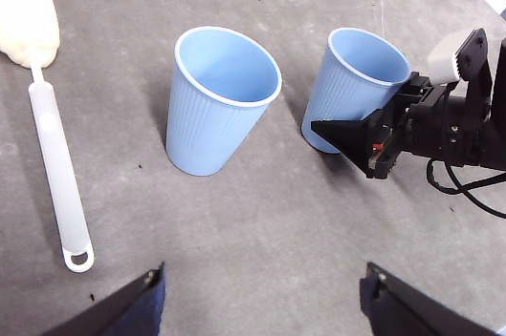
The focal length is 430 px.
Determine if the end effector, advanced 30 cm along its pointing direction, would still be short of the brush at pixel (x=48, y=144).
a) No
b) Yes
a
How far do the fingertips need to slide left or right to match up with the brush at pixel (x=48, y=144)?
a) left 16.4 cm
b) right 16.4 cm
a
